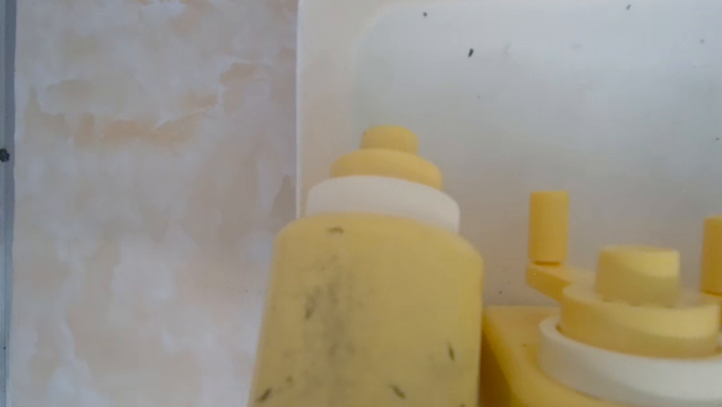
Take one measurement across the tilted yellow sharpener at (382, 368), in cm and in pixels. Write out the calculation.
Physical size ≈ 4.4 cm
Edges: (255, 363), (478, 373)
Size in the image = √((478 − 255)² + (373 − 363)²) = 223 px
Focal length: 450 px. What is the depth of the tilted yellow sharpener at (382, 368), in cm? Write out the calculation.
Depth = focal length × physical size / size in the image = 450 × 4.4 / 223 = 8.9 cm
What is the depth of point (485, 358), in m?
0.104
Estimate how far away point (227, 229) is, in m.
0.171
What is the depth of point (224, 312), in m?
0.175
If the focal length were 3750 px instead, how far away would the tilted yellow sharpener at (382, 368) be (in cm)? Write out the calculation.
Depth = focal length × physical size / size in the image = 3750 × 4.4 / 223 = 74.0 cm
